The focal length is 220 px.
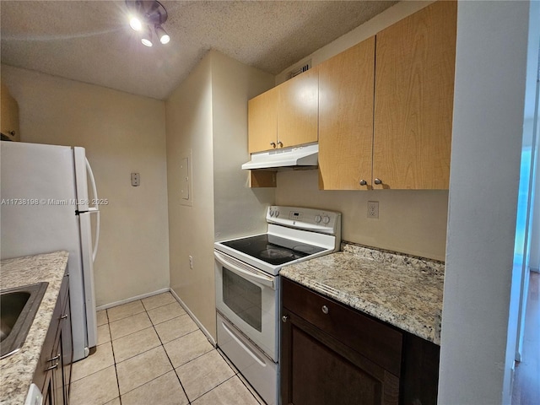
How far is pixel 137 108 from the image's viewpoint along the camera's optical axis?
8.30 feet

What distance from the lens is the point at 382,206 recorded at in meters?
1.41

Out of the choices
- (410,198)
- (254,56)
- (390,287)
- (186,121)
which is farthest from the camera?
(186,121)

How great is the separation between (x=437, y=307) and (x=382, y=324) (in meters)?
0.23

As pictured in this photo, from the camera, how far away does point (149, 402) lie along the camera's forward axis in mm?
1431

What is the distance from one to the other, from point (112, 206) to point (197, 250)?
1159 millimetres

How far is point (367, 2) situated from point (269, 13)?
568 millimetres

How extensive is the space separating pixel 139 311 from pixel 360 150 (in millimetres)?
2711

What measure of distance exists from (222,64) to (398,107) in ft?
4.54

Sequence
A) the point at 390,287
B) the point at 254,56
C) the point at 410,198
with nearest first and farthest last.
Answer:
the point at 390,287, the point at 410,198, the point at 254,56

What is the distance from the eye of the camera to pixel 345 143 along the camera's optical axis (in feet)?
4.12

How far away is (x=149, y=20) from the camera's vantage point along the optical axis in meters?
1.33

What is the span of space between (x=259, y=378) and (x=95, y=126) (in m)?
2.71

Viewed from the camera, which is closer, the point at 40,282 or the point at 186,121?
the point at 40,282

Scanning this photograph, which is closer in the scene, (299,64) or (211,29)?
(211,29)

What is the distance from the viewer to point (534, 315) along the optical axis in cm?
239

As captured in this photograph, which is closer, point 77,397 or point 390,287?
point 390,287

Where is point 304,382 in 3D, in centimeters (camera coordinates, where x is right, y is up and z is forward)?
(18, -93, 116)

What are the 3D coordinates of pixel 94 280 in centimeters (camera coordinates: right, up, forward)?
(-188, -84, 241)

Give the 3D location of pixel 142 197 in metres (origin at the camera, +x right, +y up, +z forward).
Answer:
(-1.50, 0.05, 2.63)

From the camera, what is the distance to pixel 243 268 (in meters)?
1.46

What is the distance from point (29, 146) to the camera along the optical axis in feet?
4.84

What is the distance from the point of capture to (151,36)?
143 centimetres
